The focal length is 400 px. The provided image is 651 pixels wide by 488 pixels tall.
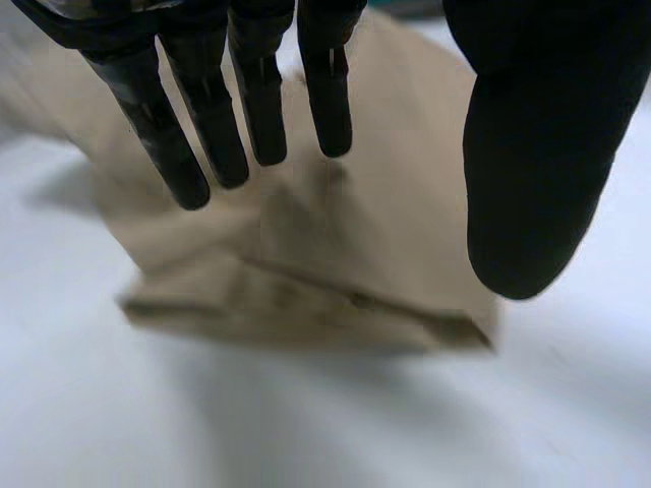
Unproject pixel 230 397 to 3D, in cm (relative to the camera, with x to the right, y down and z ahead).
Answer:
(-7.3, 11.3, 30.0)

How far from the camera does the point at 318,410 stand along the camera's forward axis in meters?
0.290

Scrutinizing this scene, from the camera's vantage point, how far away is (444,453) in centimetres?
26.2

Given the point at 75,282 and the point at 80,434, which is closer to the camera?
the point at 80,434

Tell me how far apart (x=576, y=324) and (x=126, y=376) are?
360mm

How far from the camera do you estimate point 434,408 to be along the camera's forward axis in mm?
284

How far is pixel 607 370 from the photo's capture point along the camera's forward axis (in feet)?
0.950

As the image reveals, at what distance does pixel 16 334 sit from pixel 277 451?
0.253 metres

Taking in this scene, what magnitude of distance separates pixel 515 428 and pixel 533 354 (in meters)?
0.062

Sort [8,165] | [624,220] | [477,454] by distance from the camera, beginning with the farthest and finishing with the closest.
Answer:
[8,165], [624,220], [477,454]

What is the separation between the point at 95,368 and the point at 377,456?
23.2 cm

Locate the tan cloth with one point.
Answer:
(336, 245)

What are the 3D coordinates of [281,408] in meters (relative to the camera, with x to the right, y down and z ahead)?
(-0.033, 0.118, 0.292)

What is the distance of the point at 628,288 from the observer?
1.081 ft

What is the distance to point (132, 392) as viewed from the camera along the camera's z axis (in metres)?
0.306

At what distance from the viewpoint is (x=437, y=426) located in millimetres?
275

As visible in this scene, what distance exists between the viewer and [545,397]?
0.923ft
